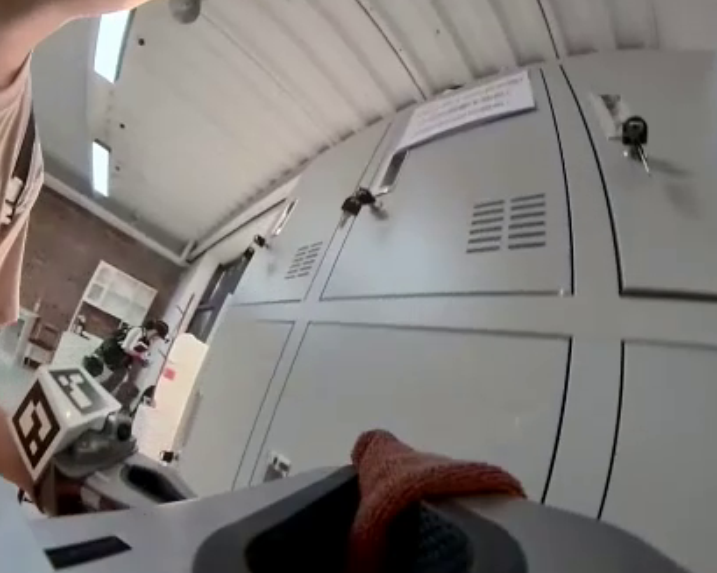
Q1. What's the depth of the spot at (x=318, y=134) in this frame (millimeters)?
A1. 1896 millimeters

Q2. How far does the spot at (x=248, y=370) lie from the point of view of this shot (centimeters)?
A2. 35.1 centimeters

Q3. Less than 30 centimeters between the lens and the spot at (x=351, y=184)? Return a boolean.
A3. false

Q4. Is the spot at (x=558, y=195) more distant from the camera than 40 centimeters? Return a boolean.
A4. false

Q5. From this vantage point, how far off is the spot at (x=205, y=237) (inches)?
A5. 150.1 inches

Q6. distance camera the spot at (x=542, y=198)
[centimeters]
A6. 20.4 centimeters

